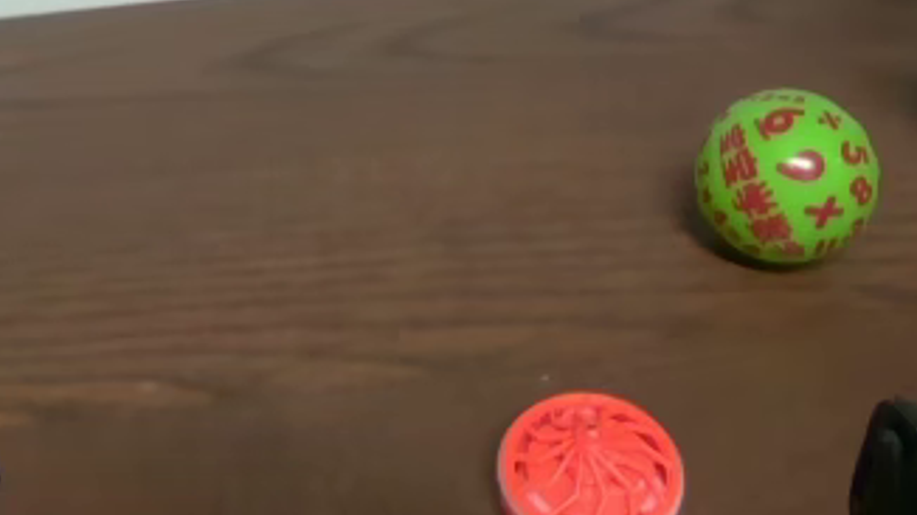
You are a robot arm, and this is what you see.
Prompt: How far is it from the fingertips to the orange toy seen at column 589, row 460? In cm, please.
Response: 18.4

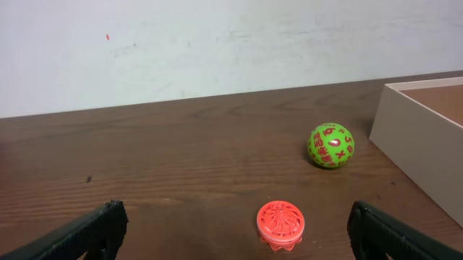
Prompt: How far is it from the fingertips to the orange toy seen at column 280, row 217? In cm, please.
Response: 18.4

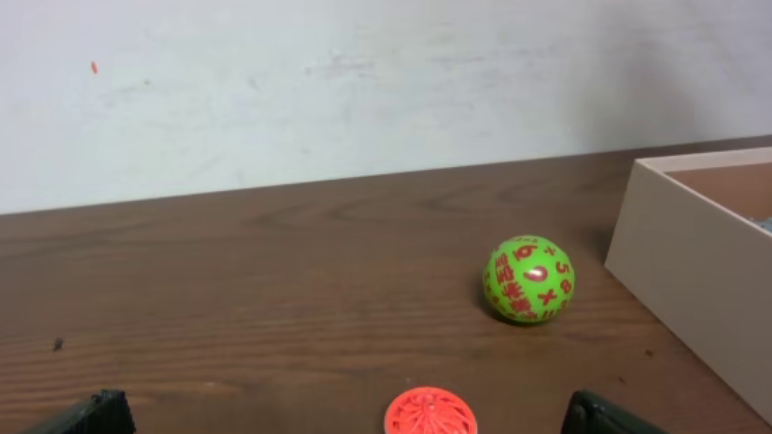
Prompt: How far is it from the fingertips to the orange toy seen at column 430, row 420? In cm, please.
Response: 18.3

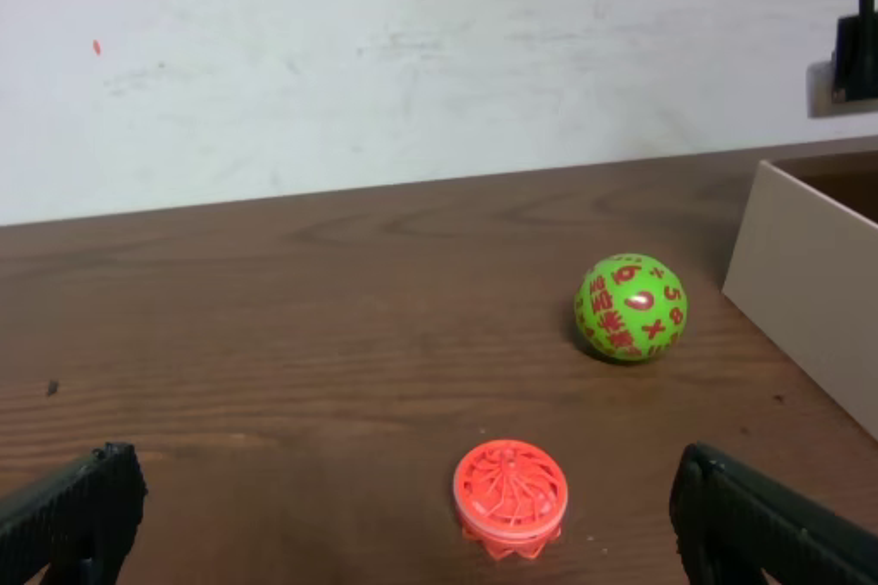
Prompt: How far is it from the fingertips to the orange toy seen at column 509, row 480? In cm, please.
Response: 18.4

